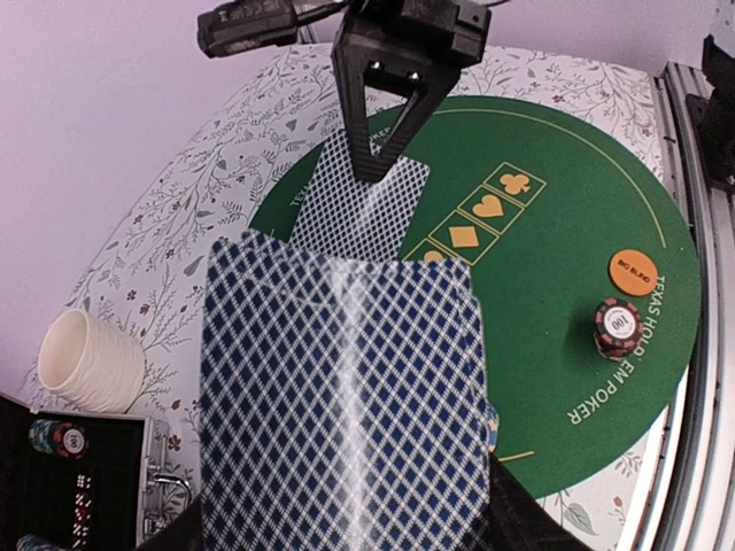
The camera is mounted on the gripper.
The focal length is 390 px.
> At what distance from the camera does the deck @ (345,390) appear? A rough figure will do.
That's 3 inches.
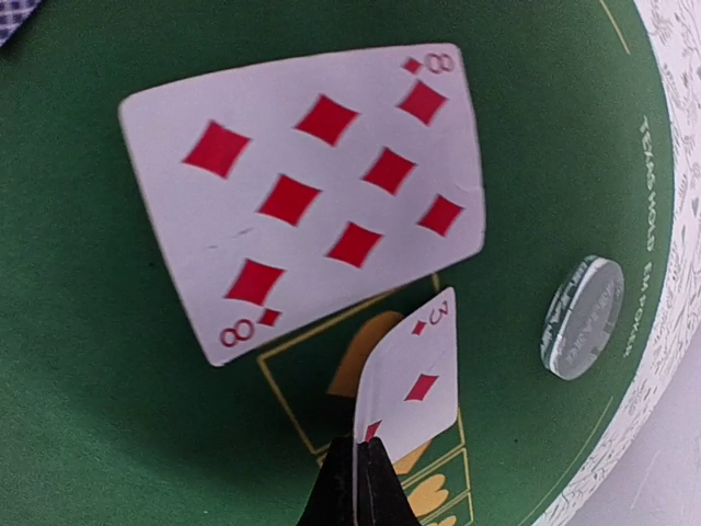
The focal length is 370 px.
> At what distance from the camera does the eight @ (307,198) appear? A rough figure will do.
That's 3 inches.
